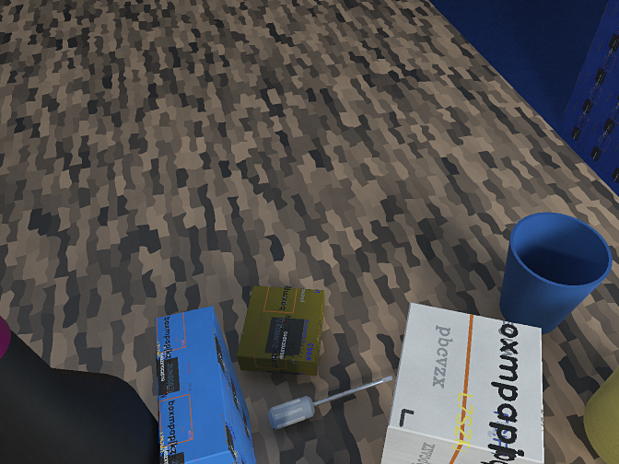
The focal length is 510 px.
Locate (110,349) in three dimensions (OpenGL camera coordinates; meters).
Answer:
(-0.196, -0.116, -0.521)

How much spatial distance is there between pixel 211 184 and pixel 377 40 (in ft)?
1.449

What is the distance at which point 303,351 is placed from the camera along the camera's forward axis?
1.560 ft

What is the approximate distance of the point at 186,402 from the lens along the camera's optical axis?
0.296 metres

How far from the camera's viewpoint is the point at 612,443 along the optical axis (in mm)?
404

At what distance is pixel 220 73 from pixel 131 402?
2.213ft

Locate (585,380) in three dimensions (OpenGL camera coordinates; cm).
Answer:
(26.3, -14.2, -47.0)

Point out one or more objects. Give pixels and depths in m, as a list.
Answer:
- screwdriver (307, 406): 0.451 m
- box (282, 330): 0.491 m
- cup (554, 261): 0.508 m

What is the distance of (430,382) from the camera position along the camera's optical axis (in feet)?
0.839

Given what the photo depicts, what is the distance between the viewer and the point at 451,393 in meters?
0.251

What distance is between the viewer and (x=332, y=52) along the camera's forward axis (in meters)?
0.884

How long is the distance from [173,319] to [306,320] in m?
0.186

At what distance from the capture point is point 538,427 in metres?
0.237

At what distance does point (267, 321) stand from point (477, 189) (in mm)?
329

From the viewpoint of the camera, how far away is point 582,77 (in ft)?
6.318
